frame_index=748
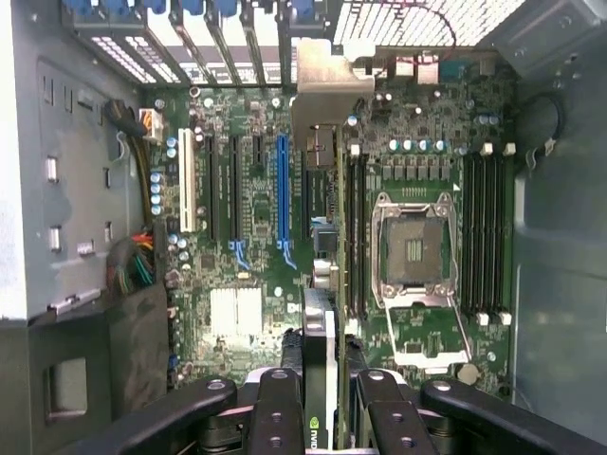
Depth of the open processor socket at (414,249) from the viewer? 333 millimeters
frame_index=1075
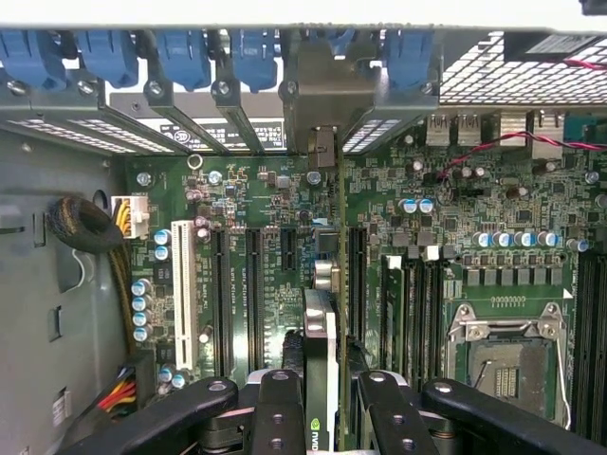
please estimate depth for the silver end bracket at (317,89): 111 millimeters
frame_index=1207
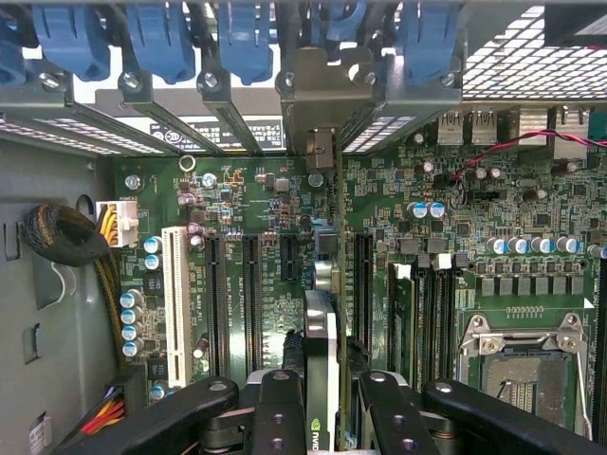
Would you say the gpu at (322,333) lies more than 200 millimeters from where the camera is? No
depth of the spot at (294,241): 207 millimeters
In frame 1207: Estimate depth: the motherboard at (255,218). 207 millimeters
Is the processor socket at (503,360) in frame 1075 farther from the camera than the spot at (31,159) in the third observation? Yes
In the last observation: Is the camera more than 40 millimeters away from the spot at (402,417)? Yes
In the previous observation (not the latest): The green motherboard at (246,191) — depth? 222 millimeters
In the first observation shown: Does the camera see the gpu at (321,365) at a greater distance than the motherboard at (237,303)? No
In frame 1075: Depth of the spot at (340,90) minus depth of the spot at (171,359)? -113 millimeters
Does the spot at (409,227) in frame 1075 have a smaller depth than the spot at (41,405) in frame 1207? No
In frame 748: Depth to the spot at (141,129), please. 275 millimeters
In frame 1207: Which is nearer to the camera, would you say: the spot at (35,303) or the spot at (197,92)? The spot at (197,92)
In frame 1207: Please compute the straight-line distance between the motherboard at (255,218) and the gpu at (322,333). 90 millimeters
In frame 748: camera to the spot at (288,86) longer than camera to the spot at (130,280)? Yes
